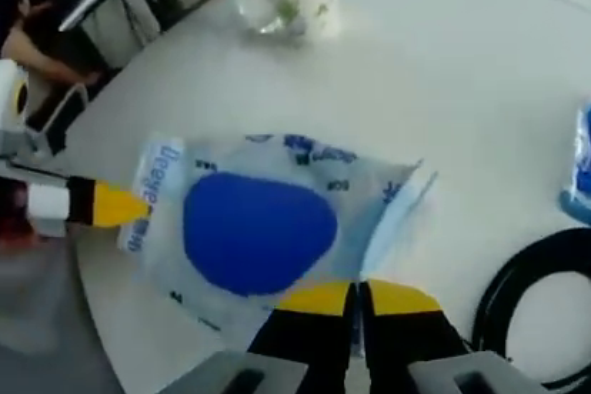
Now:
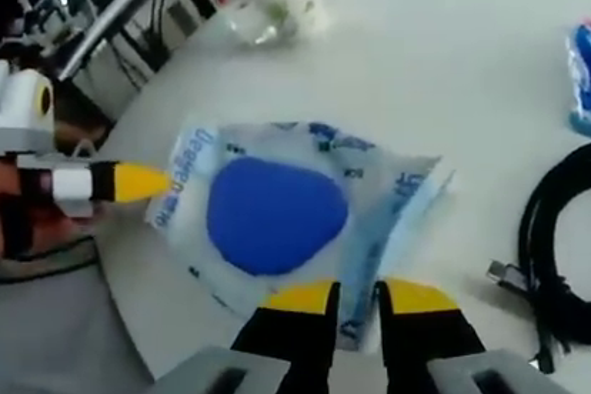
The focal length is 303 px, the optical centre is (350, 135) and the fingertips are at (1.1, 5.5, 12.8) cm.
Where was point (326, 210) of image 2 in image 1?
[313, 224]
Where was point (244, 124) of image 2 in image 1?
[219, 136]
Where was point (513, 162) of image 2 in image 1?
[493, 228]
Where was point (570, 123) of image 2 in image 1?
[559, 201]
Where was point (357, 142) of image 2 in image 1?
[338, 153]
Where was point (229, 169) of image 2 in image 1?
[200, 186]
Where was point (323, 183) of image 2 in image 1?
[308, 196]
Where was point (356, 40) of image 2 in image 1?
[363, 55]
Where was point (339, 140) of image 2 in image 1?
[318, 152]
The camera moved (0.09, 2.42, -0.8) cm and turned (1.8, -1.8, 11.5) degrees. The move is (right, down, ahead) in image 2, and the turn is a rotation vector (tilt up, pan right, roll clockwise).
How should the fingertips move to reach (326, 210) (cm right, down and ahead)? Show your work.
Same point in image 1: (313, 224)
Lens distortion: too large to triangulate
Estimated depth ≈ 16.4 cm
Right of the camera ≈ -1.4 cm
Down from the camera ≈ 4.2 cm
From the fingertips = (right, down, depth) − fingertips = (-1.4, 4.2, 16.4) − (1.1, 5.5, 12.8) = (-2.5, -1.3, 3.6) cm
Between the fingers? no
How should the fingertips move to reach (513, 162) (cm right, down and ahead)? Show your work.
Same point in image 1: (493, 228)
Lens distortion: too large to triangulate
Estimated depth ≈ 15.2 cm
Right of the camera ≈ 9.1 cm
Down from the camera ≈ 1.5 cm
From the fingertips = (right, down, depth) − fingertips = (9.1, 1.5, 15.2) − (1.1, 5.5, 12.8) = (8.0, -4.0, 2.4) cm
Between the fingers? no
